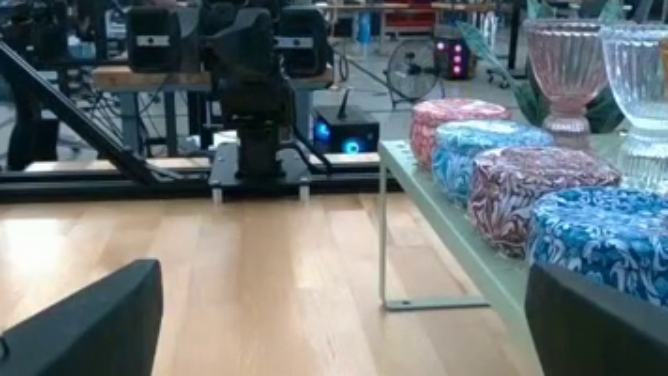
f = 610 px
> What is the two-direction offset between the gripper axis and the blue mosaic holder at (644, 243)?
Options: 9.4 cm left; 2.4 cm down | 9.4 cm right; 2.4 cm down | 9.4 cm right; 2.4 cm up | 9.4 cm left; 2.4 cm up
9.4 cm right; 2.4 cm down
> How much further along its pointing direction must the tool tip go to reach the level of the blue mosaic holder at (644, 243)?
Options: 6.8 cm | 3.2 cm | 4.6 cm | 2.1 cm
6.8 cm
